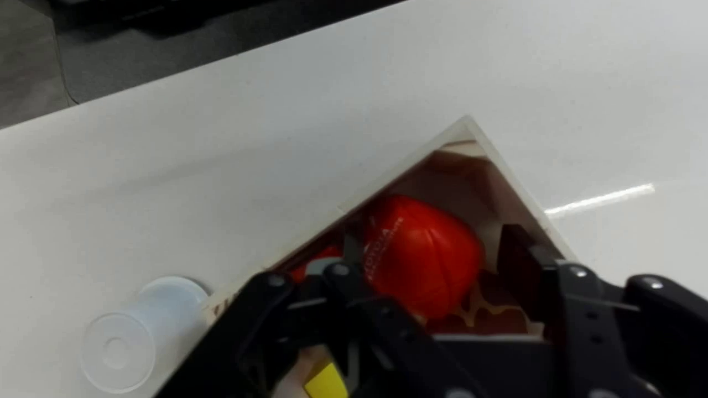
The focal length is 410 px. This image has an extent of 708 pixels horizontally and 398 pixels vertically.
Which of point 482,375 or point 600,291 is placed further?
point 600,291

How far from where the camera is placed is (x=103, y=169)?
0.772 ft

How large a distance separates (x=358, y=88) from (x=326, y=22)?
72 mm

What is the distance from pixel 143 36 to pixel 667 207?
13.11 inches

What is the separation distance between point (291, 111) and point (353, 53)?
0.047m

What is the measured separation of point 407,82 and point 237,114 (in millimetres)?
96

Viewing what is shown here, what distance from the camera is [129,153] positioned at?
234 mm

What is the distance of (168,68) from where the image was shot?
10.86 inches

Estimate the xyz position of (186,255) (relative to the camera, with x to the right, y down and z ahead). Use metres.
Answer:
(-0.095, 0.030, 0.228)

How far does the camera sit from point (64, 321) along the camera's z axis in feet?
0.764

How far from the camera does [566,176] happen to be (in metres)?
0.210

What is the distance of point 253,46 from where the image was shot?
270mm

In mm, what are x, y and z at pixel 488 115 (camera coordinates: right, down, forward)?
(70, -45, 215)

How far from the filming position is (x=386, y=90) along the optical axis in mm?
221

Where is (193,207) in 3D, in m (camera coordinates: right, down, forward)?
(-0.091, 0.004, 0.229)

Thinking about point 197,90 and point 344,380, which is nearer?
point 344,380

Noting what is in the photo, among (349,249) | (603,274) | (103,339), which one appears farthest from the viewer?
(603,274)

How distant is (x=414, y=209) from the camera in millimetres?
166

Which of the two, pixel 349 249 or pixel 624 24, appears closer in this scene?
pixel 349 249

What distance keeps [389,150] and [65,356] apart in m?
0.218

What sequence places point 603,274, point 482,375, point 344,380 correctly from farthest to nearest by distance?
point 603,274 > point 344,380 > point 482,375

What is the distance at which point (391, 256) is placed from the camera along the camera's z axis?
162 millimetres

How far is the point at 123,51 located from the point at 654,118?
12.86 inches
